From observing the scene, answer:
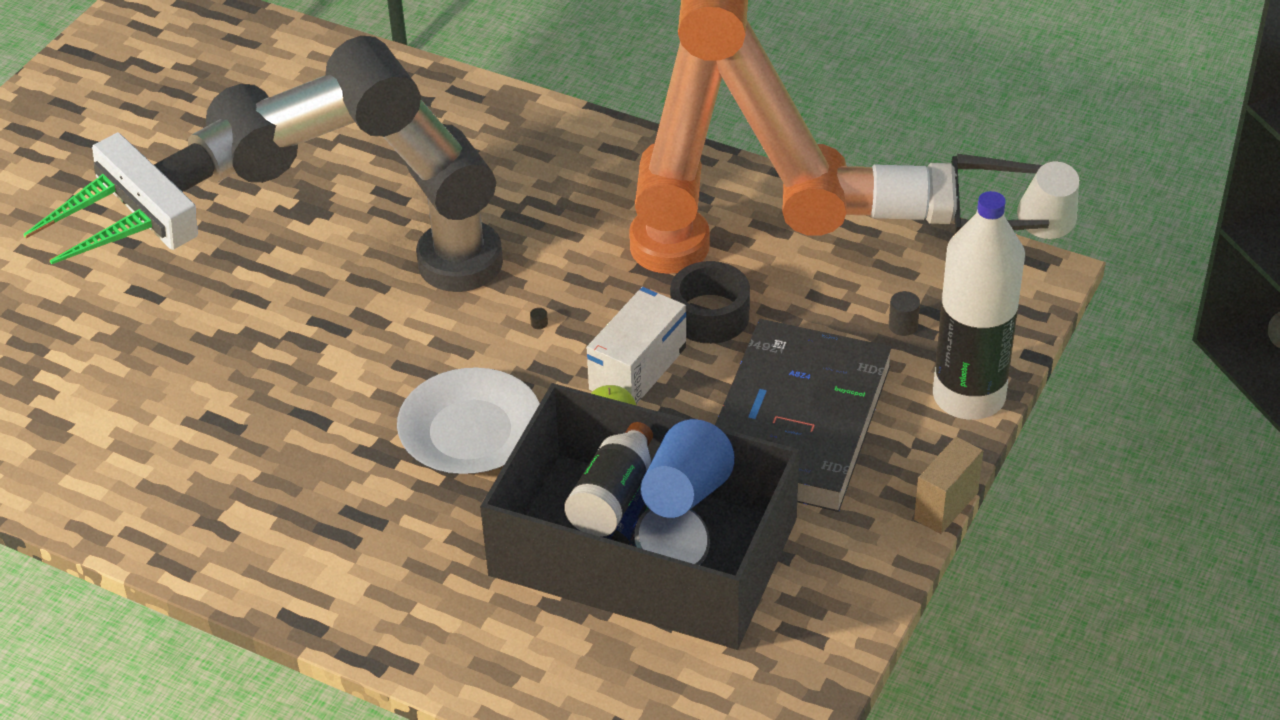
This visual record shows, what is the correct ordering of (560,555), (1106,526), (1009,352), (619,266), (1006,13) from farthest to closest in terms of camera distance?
(1006,13)
(1106,526)
(619,266)
(1009,352)
(560,555)

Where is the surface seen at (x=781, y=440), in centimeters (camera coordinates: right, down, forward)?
(16.6, 9.4, 261.3)

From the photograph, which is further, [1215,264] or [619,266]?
[1215,264]

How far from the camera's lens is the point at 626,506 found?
2441 mm

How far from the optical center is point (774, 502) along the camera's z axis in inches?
95.84

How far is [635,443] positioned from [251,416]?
52.0 cm

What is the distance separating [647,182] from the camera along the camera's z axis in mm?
2783

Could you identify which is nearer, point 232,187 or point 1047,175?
point 1047,175

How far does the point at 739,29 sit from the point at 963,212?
1.47 metres

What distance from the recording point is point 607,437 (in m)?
2.59

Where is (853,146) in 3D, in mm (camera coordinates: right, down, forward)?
(393, -393, 4117)

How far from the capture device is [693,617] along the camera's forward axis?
2.43 m

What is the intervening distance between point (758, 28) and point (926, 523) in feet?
6.57

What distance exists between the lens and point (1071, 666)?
3279 mm

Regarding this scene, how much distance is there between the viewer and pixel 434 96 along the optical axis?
123.39 inches

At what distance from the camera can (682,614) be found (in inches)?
95.95

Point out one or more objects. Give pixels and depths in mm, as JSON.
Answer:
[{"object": "cup", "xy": [687, 467], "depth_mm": 2418}, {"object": "cap", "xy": [538, 318], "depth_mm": 2791}]

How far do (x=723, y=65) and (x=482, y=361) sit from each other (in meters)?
0.47
